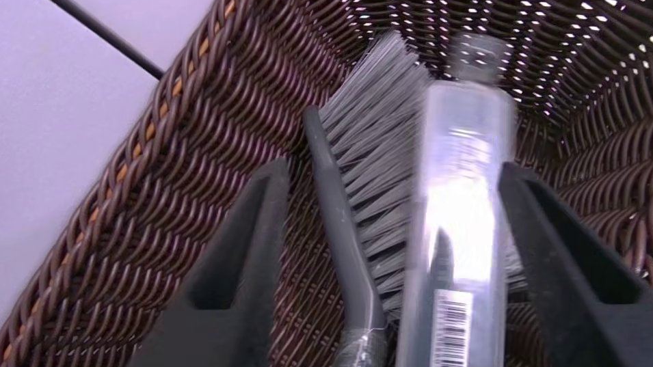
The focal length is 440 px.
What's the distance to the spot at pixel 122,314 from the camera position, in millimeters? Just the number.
204
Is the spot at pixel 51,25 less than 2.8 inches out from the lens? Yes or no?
No
